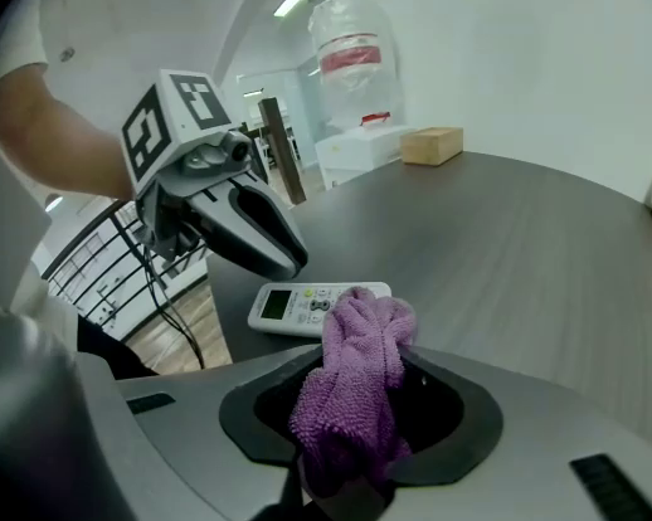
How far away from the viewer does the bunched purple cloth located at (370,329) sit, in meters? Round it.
0.10
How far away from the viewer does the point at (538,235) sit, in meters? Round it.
0.15
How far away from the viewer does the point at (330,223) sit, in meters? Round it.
0.31
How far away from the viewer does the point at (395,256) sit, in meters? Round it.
0.21
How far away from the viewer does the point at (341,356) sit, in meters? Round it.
0.09
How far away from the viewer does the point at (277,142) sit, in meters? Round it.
1.77
